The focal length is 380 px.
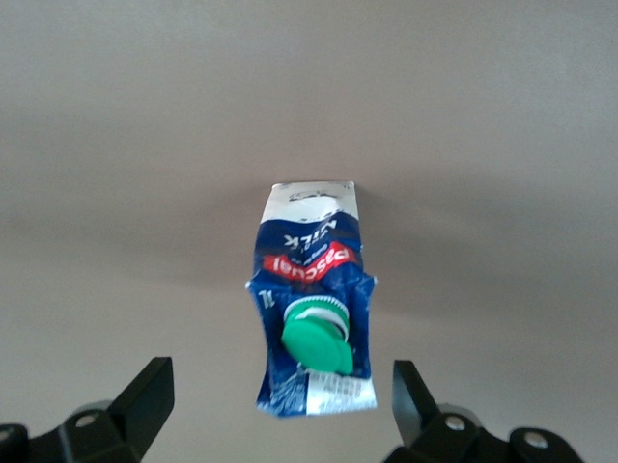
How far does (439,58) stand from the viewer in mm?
300

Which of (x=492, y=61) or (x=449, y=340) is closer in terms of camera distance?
(x=492, y=61)

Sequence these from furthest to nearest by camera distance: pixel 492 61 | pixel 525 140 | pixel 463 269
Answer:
pixel 463 269 → pixel 525 140 → pixel 492 61

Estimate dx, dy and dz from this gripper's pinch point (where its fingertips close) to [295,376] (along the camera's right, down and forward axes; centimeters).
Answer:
(0.3, 1.0, 1.6)

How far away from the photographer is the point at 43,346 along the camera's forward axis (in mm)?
424

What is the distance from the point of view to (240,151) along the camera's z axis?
1.095ft

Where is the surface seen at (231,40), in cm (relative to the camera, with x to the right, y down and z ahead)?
(-6.5, -15.7, 30.1)

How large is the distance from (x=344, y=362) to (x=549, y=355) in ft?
1.131

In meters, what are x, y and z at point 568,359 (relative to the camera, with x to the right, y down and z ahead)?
(0.278, 0.137, 0.400)

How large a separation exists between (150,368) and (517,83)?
13.06 inches

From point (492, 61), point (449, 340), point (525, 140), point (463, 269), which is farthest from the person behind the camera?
point (449, 340)

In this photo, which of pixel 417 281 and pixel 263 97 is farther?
pixel 417 281

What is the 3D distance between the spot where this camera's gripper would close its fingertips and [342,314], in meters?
0.034

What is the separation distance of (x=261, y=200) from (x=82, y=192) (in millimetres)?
172

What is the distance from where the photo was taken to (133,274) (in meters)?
0.385

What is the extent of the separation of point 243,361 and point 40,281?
233mm

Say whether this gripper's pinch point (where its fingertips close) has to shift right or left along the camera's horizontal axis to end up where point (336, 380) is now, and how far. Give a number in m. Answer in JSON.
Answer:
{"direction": "right", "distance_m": 0.023}

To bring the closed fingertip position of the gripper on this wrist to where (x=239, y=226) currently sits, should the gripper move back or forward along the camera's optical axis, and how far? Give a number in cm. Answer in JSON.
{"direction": "forward", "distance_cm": 19.6}

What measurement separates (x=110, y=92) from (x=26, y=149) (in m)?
0.102

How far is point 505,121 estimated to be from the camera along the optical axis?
315mm

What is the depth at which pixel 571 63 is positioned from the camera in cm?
29.7

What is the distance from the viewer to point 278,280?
17.8cm

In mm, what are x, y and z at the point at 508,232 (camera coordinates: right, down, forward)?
(186, 0, 351)

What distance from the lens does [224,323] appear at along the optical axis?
1.318 feet

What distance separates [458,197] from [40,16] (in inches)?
15.10

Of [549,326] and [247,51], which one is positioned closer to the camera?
[247,51]

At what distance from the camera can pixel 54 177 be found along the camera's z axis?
350mm
